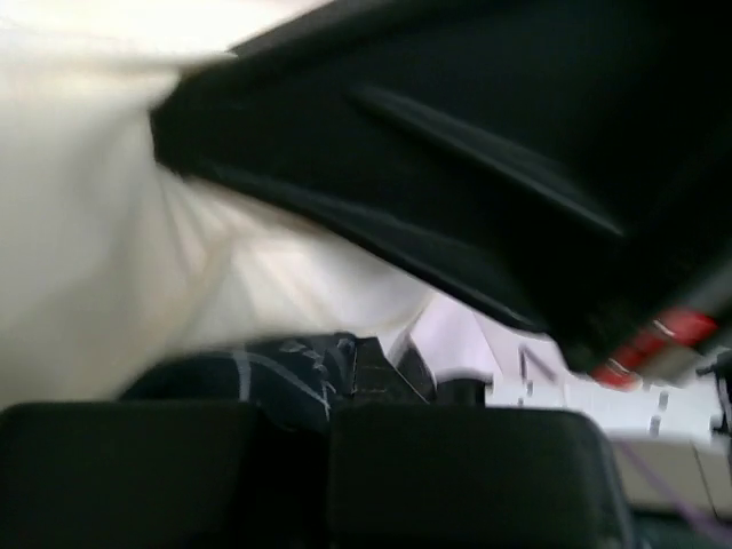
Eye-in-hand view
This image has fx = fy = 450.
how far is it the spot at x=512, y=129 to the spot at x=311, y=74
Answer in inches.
Straight-line distance, the spot at x=512, y=129 to the spot at x=311, y=74: 1.4 inches.
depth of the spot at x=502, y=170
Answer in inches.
From the viewpoint of this photo, the spot at x=502, y=170 is 3.1 inches away.
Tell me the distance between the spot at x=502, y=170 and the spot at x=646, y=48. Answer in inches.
A straight line from the spot at x=502, y=170 to the spot at x=646, y=48 would be 1.1 inches long.
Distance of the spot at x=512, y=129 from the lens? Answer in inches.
The estimated depth of the spot at x=512, y=129 from the camera is 3.1 inches.
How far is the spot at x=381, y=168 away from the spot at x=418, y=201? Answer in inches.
The distance of the spot at x=381, y=168 from the spot at x=418, y=201 is about 0.4 inches.
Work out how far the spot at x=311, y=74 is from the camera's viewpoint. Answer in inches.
The camera's distance to the spot at x=311, y=74 comes out to 2.9 inches.
